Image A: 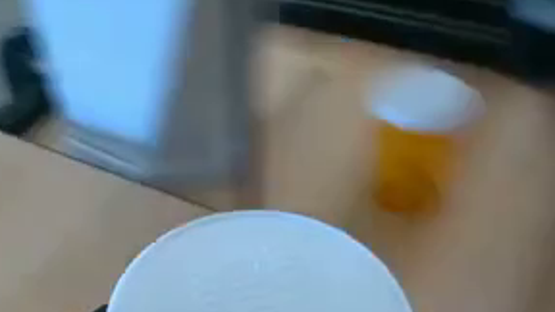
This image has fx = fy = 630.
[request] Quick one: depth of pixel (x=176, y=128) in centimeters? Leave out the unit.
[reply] 33.5
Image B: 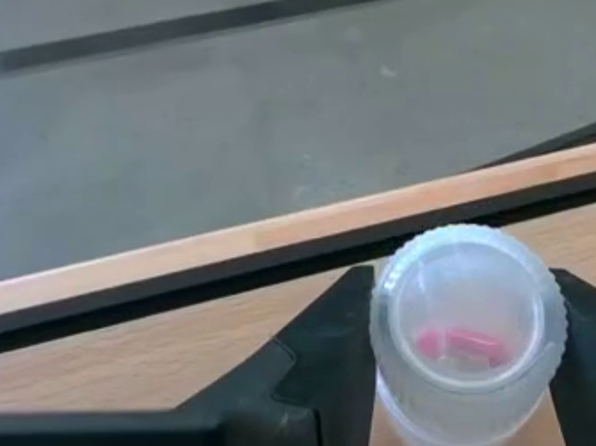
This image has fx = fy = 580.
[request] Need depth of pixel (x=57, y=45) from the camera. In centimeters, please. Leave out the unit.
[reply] 155.9
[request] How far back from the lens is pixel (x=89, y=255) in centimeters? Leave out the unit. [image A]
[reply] 28.5
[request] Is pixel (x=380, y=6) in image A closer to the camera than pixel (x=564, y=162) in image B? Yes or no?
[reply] no
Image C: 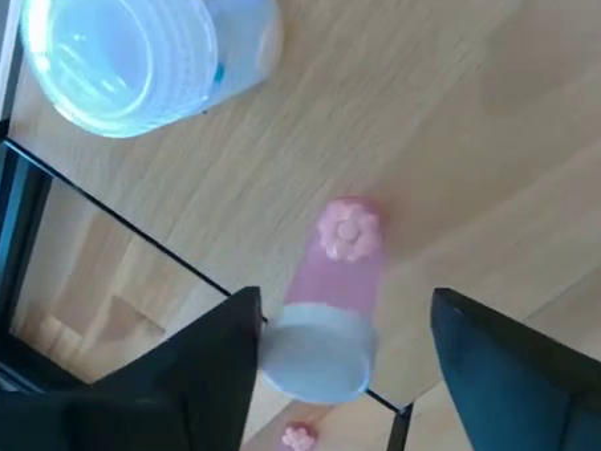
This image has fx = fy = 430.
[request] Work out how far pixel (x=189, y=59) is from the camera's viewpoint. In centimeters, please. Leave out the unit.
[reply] 8.5
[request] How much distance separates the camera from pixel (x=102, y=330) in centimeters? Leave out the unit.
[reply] 33.0
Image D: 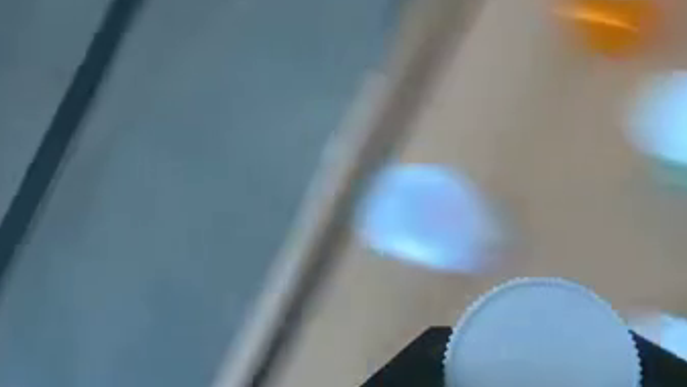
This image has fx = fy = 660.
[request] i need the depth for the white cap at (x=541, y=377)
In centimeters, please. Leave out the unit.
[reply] 8.2
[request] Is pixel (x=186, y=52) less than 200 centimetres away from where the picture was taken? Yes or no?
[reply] yes
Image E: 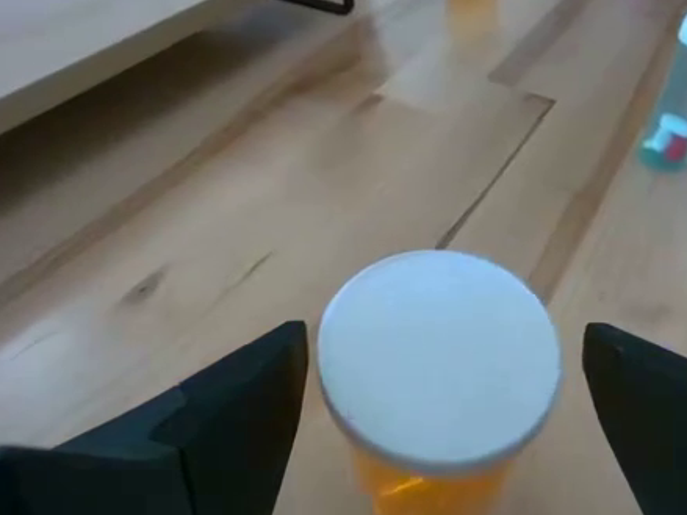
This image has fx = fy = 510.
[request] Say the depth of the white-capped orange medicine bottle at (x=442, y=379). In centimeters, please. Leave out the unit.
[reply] 8.5
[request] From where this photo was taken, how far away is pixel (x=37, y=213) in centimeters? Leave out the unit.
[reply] 22.5
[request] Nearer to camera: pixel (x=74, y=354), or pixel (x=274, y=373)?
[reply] pixel (x=274, y=373)
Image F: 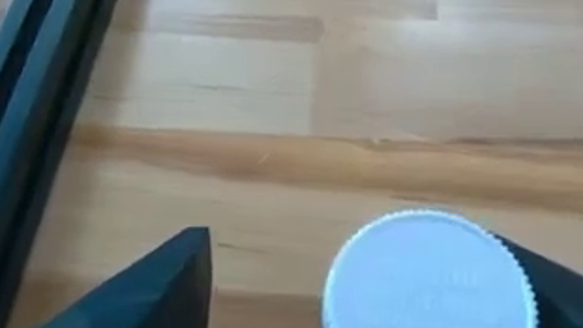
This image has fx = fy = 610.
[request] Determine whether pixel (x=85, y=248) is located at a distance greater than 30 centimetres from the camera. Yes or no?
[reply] no
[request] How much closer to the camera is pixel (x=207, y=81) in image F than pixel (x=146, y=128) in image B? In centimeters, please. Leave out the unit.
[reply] 117.6
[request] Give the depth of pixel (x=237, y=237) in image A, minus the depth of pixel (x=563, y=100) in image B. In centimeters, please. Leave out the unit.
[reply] -118.3
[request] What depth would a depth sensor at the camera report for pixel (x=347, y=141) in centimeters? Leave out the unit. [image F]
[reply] 19.6
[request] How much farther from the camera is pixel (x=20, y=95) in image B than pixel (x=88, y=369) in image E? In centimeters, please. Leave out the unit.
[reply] 130.3
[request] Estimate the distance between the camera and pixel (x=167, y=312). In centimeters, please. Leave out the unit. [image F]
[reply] 7.9
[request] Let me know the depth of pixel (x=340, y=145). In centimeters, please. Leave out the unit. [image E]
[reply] 24.4
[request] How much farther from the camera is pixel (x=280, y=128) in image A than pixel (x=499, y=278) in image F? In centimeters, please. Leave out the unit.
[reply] 34.8
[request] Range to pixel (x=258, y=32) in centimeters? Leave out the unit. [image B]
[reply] 150.8
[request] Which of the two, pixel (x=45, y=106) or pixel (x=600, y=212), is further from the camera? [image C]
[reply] pixel (x=45, y=106)
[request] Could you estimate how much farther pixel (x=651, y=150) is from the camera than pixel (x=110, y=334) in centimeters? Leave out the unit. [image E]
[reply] 2.9
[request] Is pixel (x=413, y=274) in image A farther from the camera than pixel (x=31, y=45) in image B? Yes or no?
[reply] no
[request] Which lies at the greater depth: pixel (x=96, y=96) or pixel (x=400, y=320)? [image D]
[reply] pixel (x=96, y=96)
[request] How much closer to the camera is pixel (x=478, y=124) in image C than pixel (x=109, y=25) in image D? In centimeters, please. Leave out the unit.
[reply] 132.3
